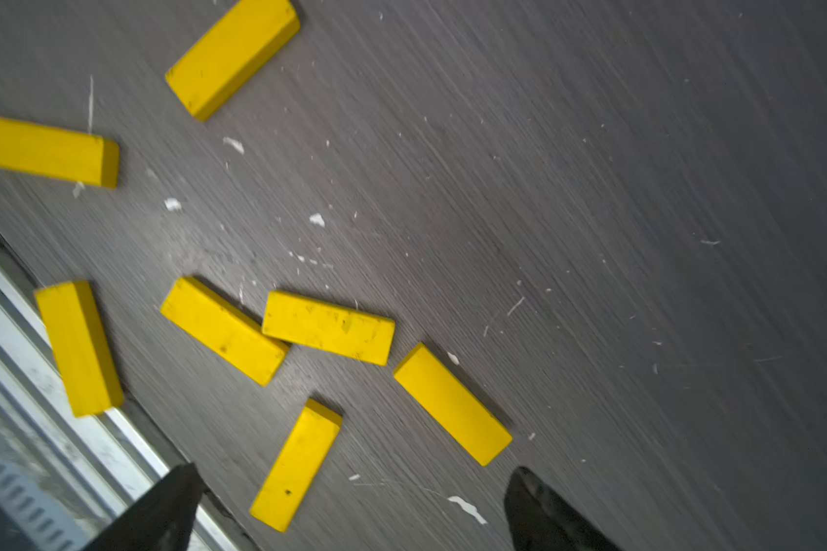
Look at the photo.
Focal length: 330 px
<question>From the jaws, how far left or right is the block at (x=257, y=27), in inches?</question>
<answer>Relative to the jaws, the side-to-side position of the block at (x=257, y=27) is 2.8 in to the left.</answer>
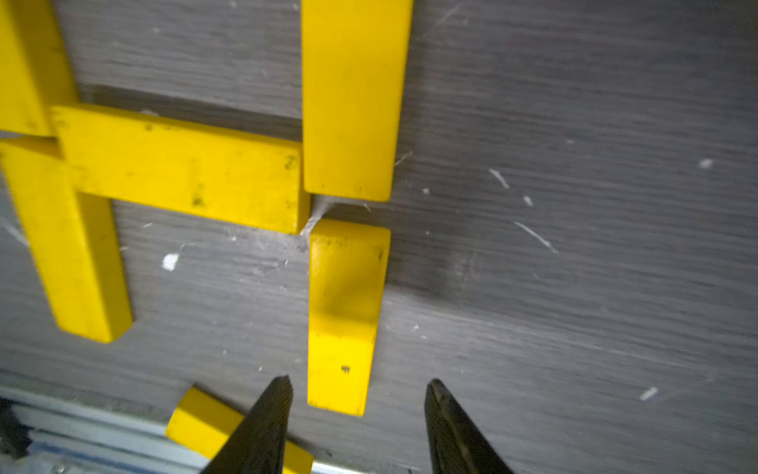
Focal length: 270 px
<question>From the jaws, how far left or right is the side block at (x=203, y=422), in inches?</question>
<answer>Relative to the jaws, the side-to-side position of the side block at (x=203, y=422) is 3.8 in to the left.</answer>
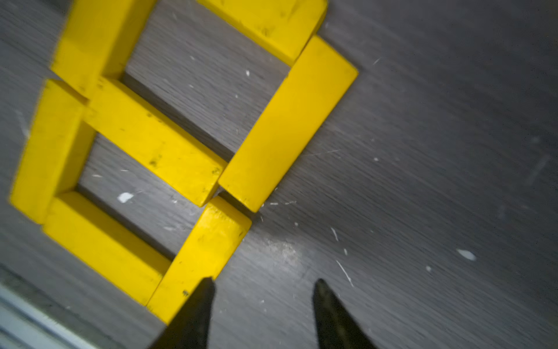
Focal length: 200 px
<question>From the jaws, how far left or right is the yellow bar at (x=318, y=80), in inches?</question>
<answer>Relative to the jaws, the side-to-side position of the yellow bar at (x=318, y=80) is 0.9 in to the right.</answer>
